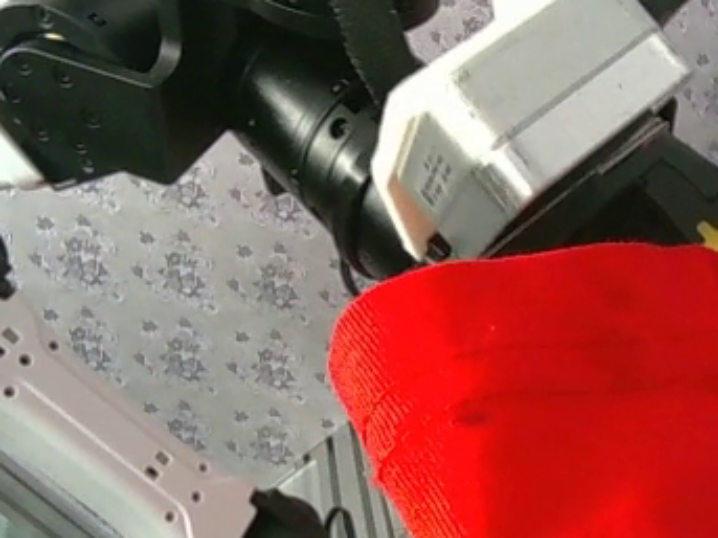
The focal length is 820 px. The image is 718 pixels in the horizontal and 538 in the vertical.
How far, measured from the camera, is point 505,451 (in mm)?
81

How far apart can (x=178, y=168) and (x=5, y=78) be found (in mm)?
58

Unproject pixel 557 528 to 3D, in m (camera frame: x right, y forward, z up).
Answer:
(0.020, 0.078, -0.026)

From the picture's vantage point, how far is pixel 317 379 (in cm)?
83.5

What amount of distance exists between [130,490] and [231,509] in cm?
6.0

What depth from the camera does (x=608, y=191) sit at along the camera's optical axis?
0.584 ft

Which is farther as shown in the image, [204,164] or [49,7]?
[204,164]

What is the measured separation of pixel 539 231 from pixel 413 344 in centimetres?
9.4

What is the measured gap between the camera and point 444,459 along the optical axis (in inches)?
3.16

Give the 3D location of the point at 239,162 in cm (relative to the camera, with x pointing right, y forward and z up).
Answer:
(-10.5, 75.6, 9.6)

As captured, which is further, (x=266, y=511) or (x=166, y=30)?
(x=266, y=511)

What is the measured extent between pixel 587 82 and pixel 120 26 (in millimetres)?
163

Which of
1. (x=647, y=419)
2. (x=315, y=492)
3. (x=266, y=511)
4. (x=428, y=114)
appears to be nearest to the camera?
(x=647, y=419)

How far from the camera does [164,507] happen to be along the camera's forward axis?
0.47 metres

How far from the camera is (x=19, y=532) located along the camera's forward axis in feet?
3.20

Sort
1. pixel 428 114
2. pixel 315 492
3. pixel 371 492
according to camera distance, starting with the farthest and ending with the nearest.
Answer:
pixel 315 492, pixel 371 492, pixel 428 114

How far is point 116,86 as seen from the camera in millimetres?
239

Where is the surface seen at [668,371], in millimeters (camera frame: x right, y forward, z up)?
(37, 94, -12)

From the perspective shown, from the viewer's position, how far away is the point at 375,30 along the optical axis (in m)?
0.18

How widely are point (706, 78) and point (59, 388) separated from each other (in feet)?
2.11

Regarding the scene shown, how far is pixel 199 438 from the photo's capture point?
84.3cm

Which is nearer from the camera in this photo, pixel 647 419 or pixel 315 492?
pixel 647 419

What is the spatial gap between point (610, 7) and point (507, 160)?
0.099 ft
